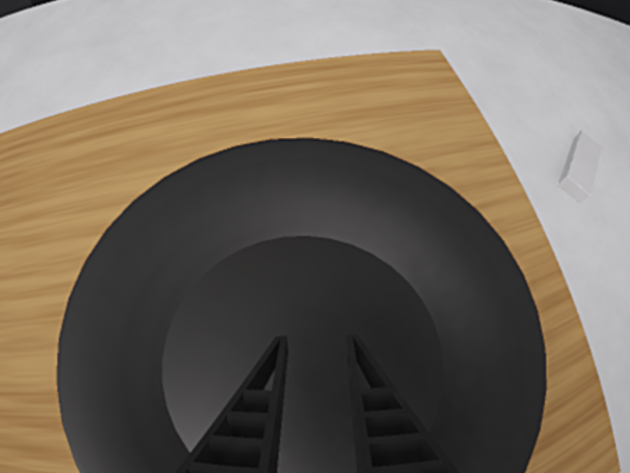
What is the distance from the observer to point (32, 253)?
0.569ft

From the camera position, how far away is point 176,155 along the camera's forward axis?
0.667 feet

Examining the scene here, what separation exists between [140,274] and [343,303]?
0.097 m

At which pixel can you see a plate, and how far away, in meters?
(312,283), 0.174 meters

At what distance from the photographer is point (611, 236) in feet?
0.648

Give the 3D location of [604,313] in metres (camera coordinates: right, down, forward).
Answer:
(0.176, 0.052, 0.176)

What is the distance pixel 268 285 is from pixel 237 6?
24.0 cm

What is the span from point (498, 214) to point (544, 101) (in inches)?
5.03

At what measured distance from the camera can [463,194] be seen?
0.665 feet

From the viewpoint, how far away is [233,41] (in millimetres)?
247

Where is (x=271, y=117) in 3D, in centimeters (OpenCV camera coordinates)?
(-2.7, -7.2, 21.7)

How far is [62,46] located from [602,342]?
46.7 centimetres

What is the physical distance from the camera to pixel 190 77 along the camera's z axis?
0.230m

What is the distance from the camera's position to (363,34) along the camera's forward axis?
0.257 m

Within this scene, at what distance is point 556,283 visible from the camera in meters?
0.183
